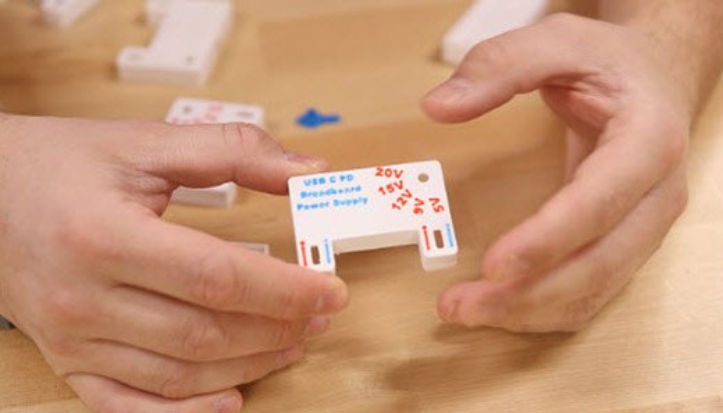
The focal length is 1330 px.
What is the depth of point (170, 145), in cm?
47.5
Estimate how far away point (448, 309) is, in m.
0.469
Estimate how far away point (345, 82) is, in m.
0.623
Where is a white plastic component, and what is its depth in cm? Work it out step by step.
Location: (373, 214)
Edge pixels: (292, 216), (449, 213)
Apparent size = sqrt((449 - 292)**2 + (216 - 213)**2) = 157 px
Actual size ~ 5.5 cm
Distance = focal length * actual size / apparent size = 1330 * 5.5 / 157 = 46.6 cm
